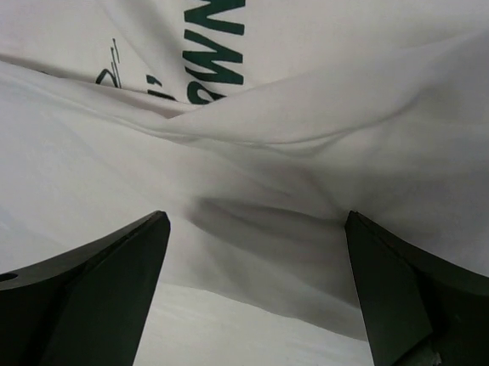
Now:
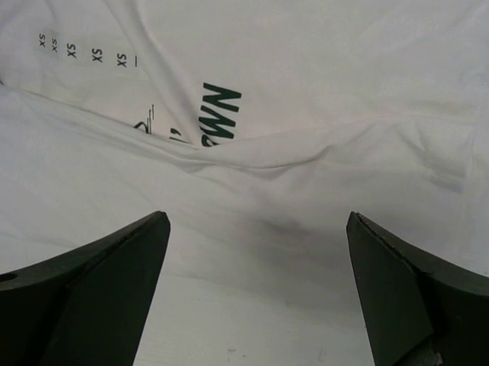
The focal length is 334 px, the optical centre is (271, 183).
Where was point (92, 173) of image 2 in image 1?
hidden
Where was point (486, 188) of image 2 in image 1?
out of view
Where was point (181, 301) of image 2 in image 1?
out of view
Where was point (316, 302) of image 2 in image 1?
out of view
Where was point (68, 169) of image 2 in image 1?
hidden
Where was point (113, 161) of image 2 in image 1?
hidden
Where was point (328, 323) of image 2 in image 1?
out of view
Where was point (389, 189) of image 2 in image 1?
out of view
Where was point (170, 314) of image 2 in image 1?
out of view
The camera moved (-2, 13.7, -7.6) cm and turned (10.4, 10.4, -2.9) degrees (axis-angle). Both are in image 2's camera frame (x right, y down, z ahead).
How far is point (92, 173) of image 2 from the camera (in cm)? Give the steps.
Same point in image 1: hidden, so can't triangulate
Depth by eye ≈ 27.0 cm
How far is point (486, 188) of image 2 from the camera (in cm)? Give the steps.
Same point in image 1: out of view, so can't triangulate
Depth by eye ≈ 21.9 cm
